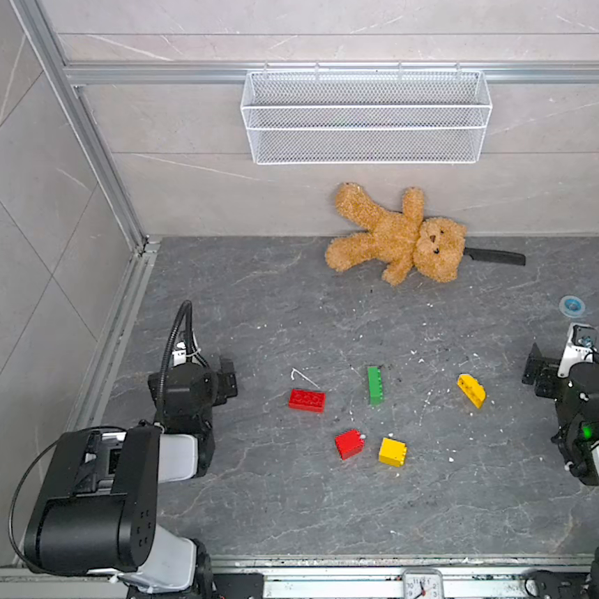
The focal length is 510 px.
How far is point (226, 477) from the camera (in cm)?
87.8
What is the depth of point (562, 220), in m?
1.25
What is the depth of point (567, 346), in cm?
83.1
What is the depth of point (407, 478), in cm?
87.4
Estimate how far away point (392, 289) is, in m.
1.13
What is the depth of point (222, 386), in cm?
87.1
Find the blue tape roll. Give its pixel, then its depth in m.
(572, 307), 1.103 m
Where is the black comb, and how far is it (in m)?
(499, 256), 1.196 m
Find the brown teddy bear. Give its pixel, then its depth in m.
(405, 240), 1.134 m
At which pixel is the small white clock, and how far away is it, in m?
(424, 591), 0.747 m
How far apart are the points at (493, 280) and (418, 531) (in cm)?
56.8
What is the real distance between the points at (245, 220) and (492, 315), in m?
0.62
